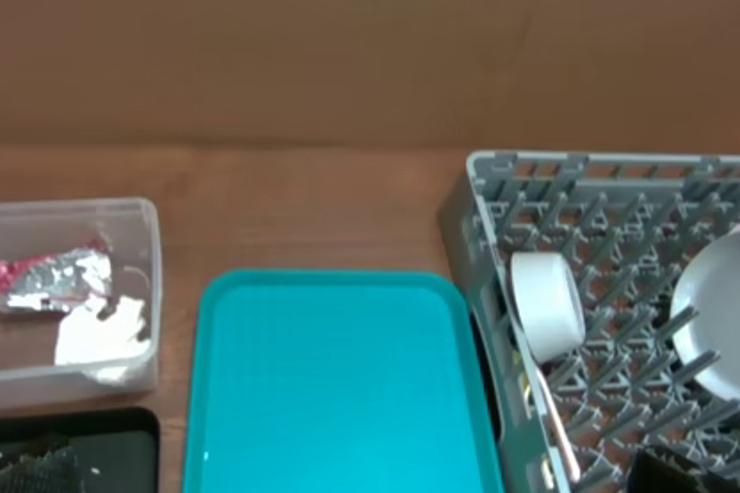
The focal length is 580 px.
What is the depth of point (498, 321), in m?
0.599
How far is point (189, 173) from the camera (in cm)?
75.2
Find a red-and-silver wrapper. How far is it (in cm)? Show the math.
Location: (50, 283)
Opposite edges: (41, 257), (49, 310)
Span in pixels = √((49 - 41)² + (310 - 257)²) = 54 px
Real span ≈ 5.6 cm
Depth = focal length · real span / span in pixels = 580 · 5.6 / 54 = 60.1 cm
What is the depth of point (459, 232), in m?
0.698
